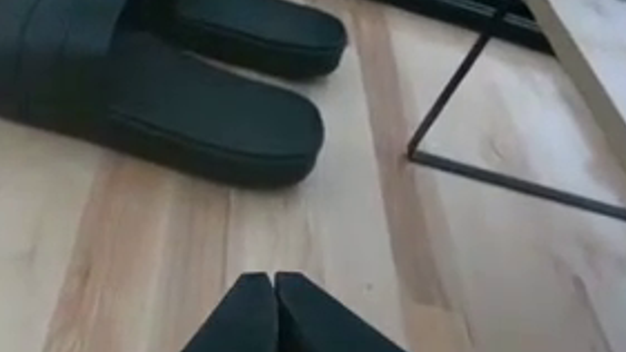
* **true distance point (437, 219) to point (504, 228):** 2 inches
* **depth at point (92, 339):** 12 inches
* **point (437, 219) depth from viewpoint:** 19 inches
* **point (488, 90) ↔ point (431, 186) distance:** 7 inches
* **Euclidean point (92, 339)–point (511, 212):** 12 inches
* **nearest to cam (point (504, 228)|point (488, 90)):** point (504, 228)
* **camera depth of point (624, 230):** 22 inches
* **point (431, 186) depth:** 20 inches
